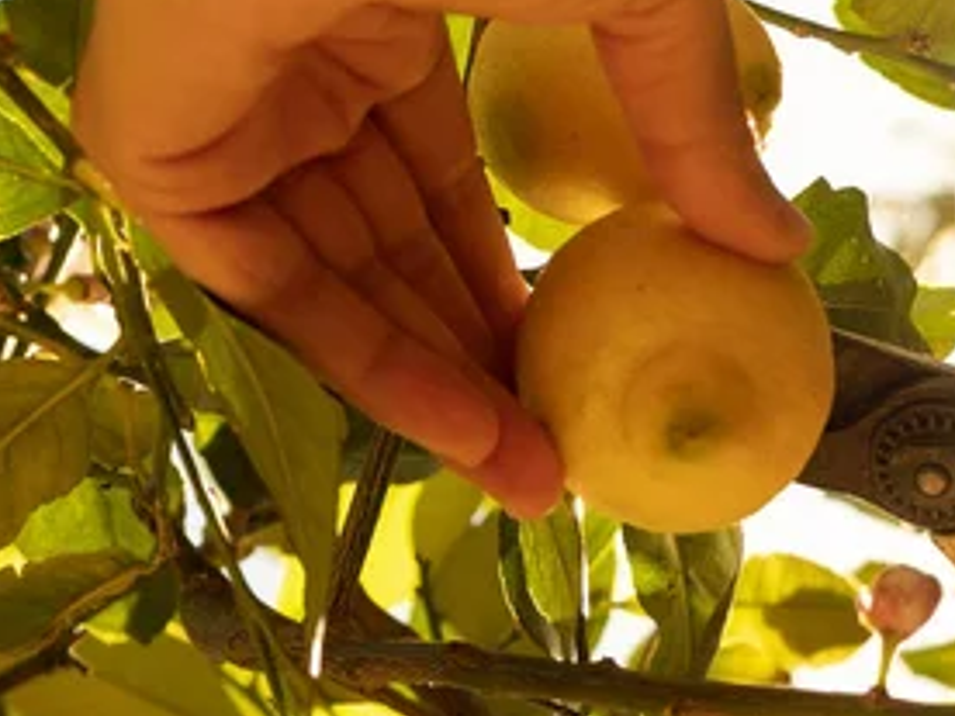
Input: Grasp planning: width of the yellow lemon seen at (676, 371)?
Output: That'd be about 6.2 centimetres.
